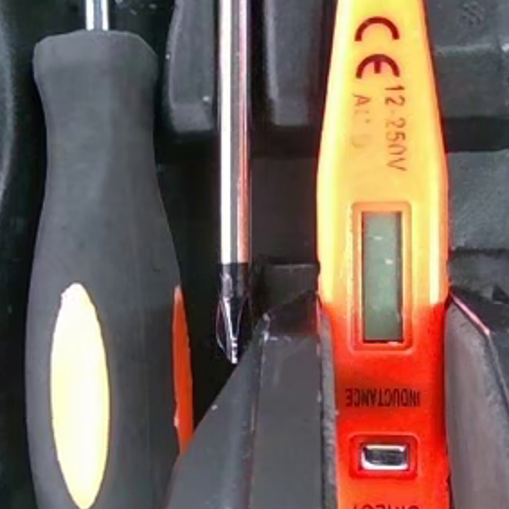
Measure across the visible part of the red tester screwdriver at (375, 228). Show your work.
True size ≈ 1.7 cm
Opposite edges: (319, 228), (446, 228)
Apparent size = 446 - 319 = 127 px
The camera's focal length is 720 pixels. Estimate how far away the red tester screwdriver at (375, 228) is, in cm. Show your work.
Depth = focal length × true size / apparent size = 720 × 1.7 / 127 = 9.6 cm
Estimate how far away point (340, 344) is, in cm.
9.3
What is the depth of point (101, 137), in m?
0.10
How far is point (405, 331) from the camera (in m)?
0.09
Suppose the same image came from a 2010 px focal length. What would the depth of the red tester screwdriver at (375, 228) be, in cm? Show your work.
Depth = focal length × true size / apparent size = 2010 × 1.7 / 127 = 26.9 cm
